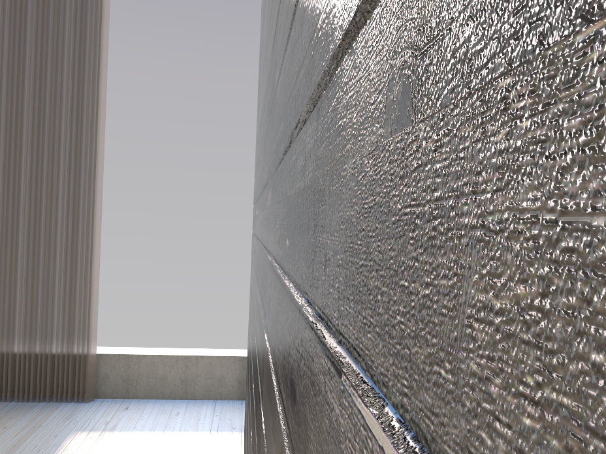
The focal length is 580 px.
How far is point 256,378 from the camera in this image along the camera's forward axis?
129 centimetres

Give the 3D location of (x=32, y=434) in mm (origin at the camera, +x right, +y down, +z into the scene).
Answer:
(-1288, 992, 2762)

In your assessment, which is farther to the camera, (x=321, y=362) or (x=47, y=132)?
(x=47, y=132)

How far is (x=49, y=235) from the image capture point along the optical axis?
324 centimetres

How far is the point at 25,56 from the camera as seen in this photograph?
3.22 metres

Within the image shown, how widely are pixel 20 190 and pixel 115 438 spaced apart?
1463 mm

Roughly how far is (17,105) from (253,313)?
2.14 m

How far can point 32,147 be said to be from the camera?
3.22 metres

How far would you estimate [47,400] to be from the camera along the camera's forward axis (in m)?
3.23

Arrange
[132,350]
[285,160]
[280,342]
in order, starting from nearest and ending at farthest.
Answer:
[280,342]
[285,160]
[132,350]

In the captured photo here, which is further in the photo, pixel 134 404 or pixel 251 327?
pixel 134 404

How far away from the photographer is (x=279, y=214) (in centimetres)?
68

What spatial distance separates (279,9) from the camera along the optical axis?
0.87m

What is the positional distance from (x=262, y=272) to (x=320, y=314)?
0.82 meters

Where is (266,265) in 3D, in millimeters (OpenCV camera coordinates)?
(-61, 65, 970)

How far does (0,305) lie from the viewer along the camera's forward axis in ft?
10.5

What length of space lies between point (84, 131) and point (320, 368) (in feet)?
10.8

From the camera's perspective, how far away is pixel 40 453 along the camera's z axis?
2548 millimetres

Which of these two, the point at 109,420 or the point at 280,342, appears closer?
the point at 280,342

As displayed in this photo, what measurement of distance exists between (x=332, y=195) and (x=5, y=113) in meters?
3.42

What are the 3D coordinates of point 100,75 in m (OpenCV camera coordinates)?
(-1.14, -0.85, 3.25)

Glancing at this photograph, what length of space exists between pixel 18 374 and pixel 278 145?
10.0ft

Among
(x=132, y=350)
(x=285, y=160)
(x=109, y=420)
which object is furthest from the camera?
(x=132, y=350)
